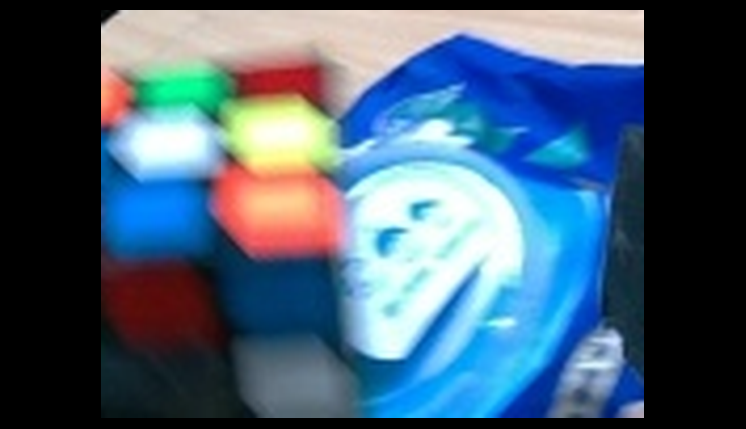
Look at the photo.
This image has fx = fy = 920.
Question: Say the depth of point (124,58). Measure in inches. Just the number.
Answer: 19

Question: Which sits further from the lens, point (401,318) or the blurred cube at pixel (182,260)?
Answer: point (401,318)

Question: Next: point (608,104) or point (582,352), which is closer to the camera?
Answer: point (582,352)

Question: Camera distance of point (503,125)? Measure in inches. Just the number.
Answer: 13

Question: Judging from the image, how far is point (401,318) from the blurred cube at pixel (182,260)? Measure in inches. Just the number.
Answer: 5

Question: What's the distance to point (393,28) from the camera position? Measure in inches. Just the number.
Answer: 17

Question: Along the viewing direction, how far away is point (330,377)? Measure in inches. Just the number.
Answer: 6

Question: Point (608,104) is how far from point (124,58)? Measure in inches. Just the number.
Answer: 12

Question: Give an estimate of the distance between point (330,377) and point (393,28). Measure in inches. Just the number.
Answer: 12

